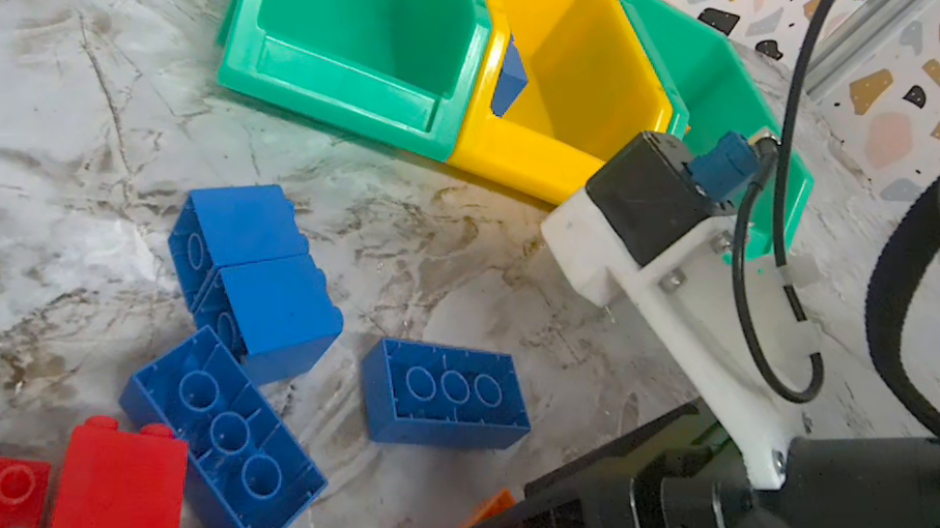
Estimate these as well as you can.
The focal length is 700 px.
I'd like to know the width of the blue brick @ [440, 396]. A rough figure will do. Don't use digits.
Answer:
Four centimetres
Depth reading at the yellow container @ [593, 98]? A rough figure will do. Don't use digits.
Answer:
Forty-four centimetres
